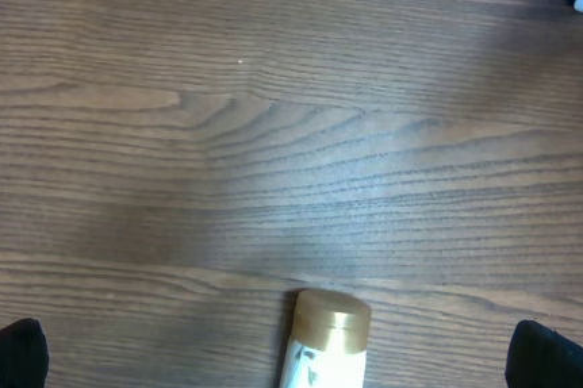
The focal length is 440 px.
<question>The gold cap right of the gripper?</question>
<answer>Yes</answer>
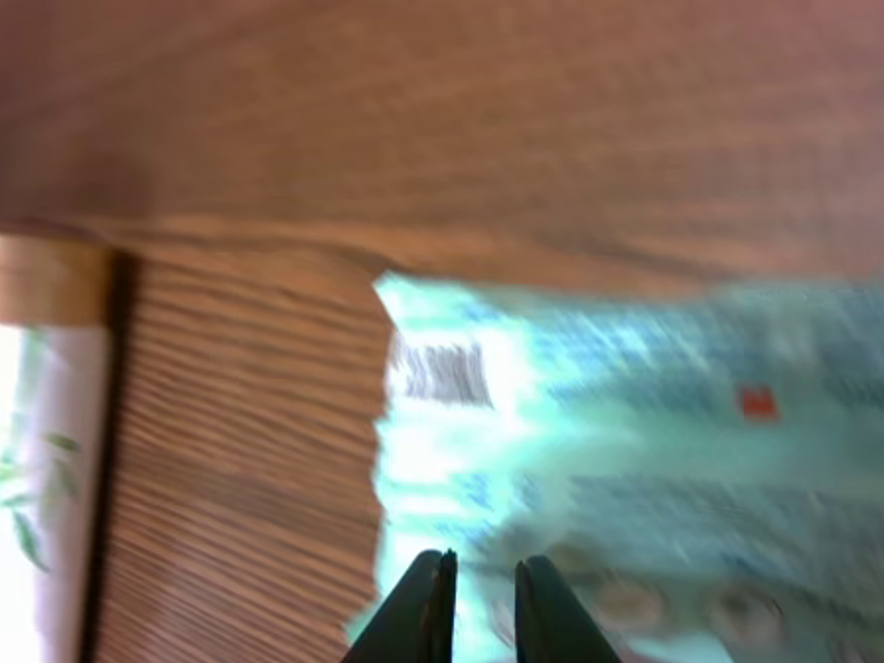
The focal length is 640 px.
<question>The gold cap right of the gripper?</question>
<answer>No</answer>
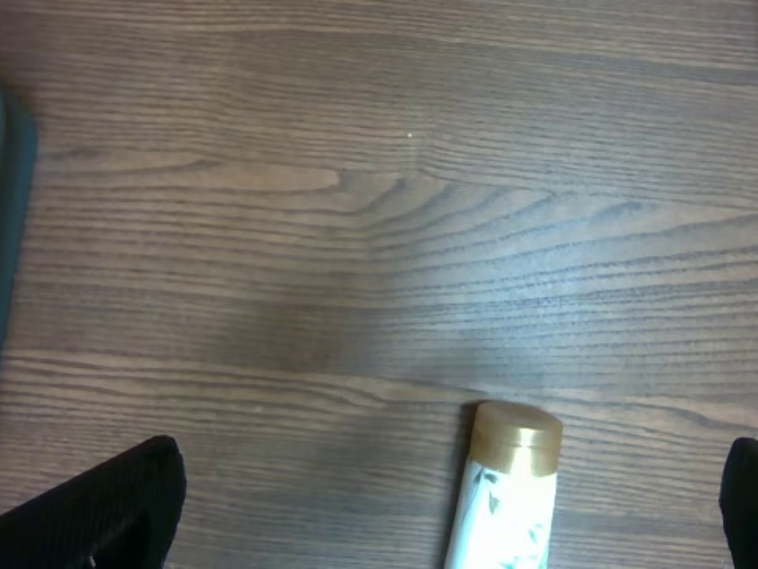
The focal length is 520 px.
<question>The gold cap right of the gripper?</question>
<answer>Yes</answer>
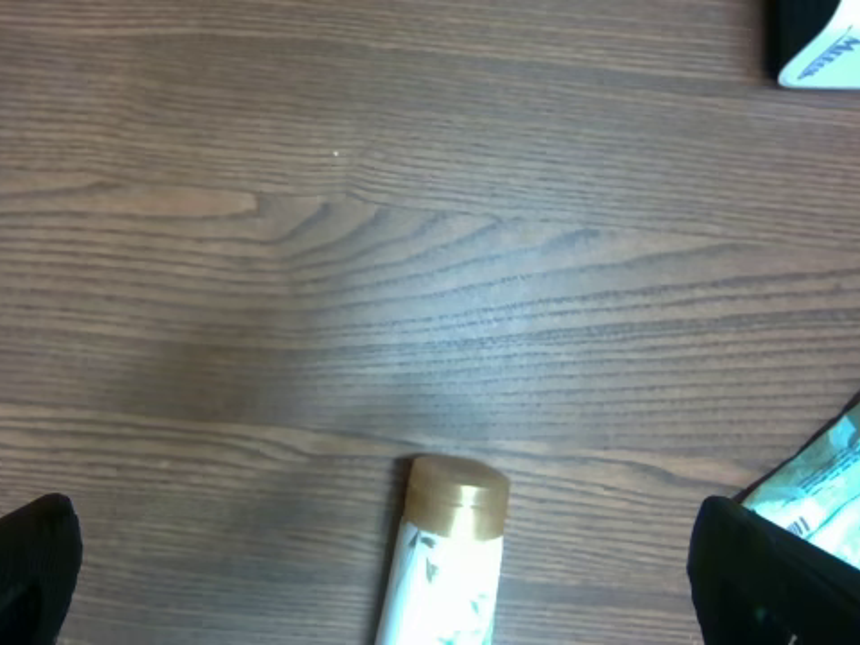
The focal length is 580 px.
<question>The gold cap right of the gripper?</question>
<answer>Yes</answer>
